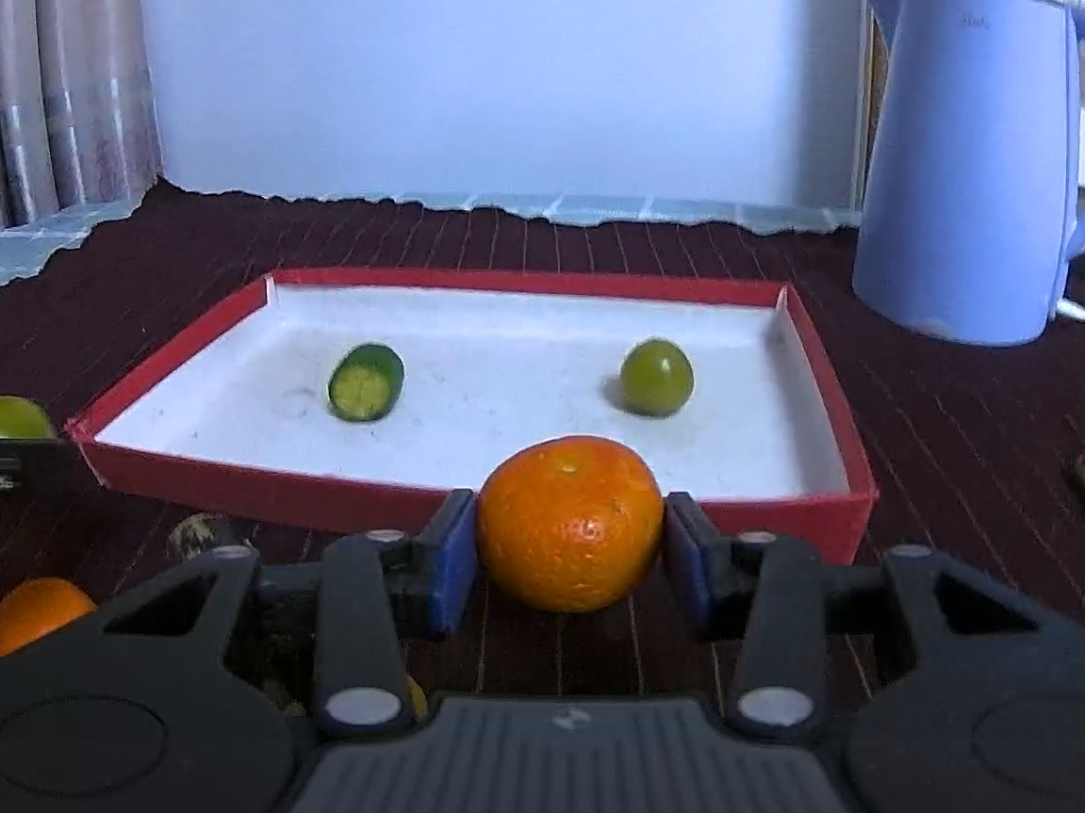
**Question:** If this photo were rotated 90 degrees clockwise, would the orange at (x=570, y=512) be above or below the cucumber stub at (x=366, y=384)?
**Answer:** Below.

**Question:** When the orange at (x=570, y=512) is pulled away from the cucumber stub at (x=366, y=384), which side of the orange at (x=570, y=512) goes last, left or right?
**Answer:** Left.

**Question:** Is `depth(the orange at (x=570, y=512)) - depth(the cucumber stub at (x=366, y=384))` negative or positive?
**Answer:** Negative.

